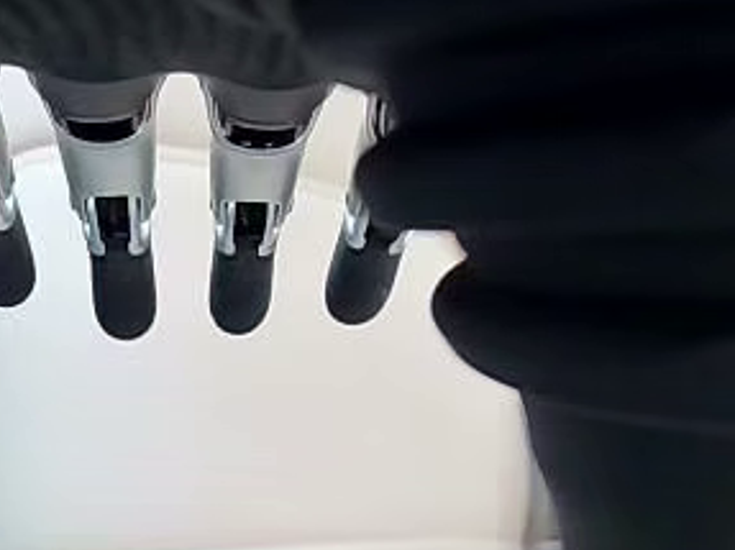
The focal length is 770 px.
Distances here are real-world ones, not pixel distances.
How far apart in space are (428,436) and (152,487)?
15.1 centimetres

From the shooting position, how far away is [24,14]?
7.4 cm

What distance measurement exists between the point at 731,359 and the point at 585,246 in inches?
0.49

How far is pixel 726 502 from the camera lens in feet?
0.194

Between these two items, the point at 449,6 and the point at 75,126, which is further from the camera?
the point at 75,126

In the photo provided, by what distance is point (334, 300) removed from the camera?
0.613ft

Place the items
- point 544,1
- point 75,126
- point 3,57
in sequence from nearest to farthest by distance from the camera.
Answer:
1. point 544,1
2. point 3,57
3. point 75,126

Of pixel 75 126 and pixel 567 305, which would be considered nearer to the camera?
pixel 567 305

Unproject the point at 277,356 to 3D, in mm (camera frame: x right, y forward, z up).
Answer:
(-42, 361, -38)

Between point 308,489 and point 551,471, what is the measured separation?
0.966ft

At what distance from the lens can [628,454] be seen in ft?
0.196

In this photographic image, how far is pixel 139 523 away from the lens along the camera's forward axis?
301 mm

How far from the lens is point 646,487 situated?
62 millimetres

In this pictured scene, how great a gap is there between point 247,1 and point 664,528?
54mm

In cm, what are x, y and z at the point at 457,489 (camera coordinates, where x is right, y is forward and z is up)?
(4.7, 39.7, -11.2)

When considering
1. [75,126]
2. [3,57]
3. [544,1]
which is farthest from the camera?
[75,126]

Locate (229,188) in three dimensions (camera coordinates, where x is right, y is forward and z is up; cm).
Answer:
(-2.7, 15.2, 1.6)

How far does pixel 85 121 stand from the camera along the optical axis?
4.91 inches

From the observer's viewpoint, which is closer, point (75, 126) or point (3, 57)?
point (3, 57)

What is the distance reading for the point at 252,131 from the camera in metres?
0.132

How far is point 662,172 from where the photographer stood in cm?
5.1

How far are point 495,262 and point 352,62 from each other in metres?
0.019

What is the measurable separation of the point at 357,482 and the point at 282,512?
0.044m
